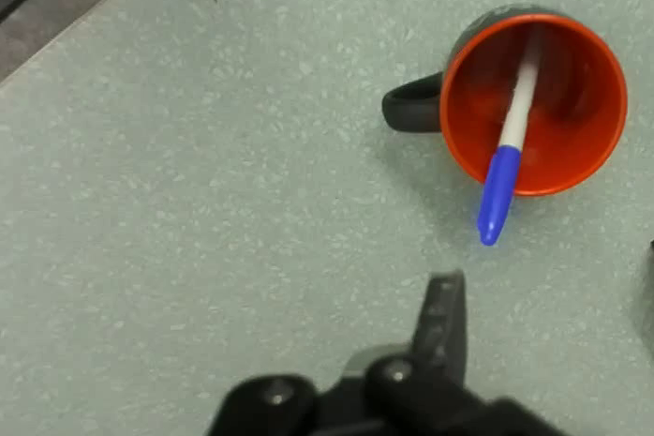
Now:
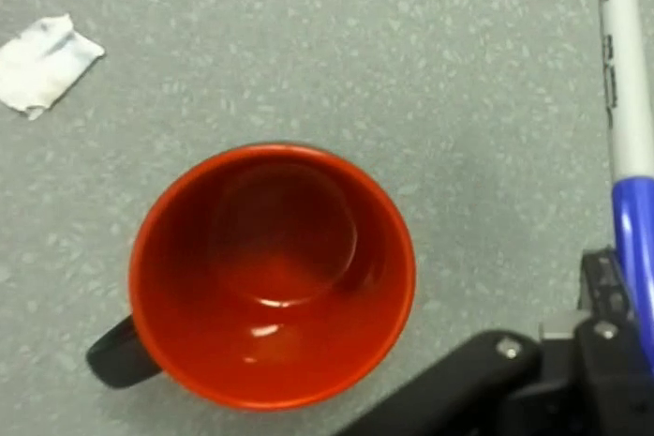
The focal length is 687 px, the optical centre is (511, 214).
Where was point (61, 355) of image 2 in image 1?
[341, 130]
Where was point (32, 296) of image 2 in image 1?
[325, 87]
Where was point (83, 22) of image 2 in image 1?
out of view
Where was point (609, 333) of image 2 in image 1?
on the gripper
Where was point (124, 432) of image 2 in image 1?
[376, 190]
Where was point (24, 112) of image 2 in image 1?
out of view
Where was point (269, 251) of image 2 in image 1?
[489, 74]
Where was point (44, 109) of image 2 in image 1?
out of view
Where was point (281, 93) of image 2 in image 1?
out of view
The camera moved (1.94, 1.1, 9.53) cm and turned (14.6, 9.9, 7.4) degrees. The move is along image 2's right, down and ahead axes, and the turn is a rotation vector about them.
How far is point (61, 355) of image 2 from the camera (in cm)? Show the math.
In image 1: (341, 130)
Lens distortion: small
With the camera's turn undone = (341, 130) rotated by (-14.6, -9.9, -7.4) degrees = (208, 339)
Disparity in x = 208 - 61 = 147 px
Pixels from centre = 208 - 511 = -303 px
Depth = (focal length * move right - pixels from centre * move ahead) / disparity = (687 * 1.94 - (-303) * 9.53) / 147 = (1332.78 - (-2887.59)) / 147 = 4220.37 / 147 = 28.7 cm
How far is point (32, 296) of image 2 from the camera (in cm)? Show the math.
In image 1: (325, 87)
Lens distortion: small
With the camera's turn undone = (325, 87) rotated by (-14.6, -9.9, -7.4) degrees = (188, 295)
Disparity in x = 188 - 32 = 156 px
Pixels from centre = 188 - 511 = -323 px
Depth = (focal length * move right - pixels from centre * move ahead) / disparity = (687 * 1.94 - (-323) * 9.53) / 156 = (1332.78 - (-3078.19)) / 156 = 4410.97 / 156 = 28.3 cm
